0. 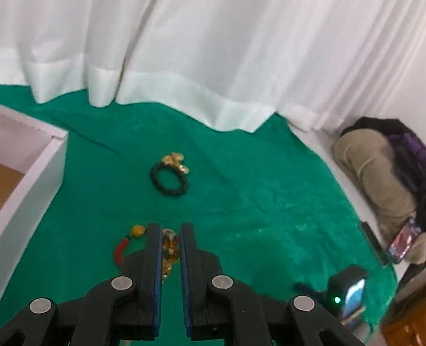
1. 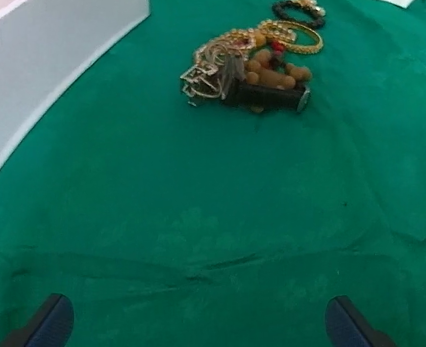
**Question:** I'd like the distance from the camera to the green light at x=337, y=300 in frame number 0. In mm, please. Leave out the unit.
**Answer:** 284

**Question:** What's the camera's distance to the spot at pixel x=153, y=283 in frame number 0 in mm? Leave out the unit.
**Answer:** 75

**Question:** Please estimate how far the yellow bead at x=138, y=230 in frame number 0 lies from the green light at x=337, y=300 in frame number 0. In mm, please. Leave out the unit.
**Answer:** 296

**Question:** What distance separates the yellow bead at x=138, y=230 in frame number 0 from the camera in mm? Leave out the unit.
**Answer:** 370

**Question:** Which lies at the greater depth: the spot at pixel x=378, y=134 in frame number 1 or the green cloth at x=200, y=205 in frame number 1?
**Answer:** spot at pixel x=378, y=134 in frame number 1

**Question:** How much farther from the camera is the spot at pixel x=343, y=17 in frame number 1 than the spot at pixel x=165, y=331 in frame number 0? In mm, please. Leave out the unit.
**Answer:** 105

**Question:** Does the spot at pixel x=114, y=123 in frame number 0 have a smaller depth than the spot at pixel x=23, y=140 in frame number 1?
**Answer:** No.

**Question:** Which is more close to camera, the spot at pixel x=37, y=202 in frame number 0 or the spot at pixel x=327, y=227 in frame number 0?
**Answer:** spot at pixel x=37, y=202 in frame number 0

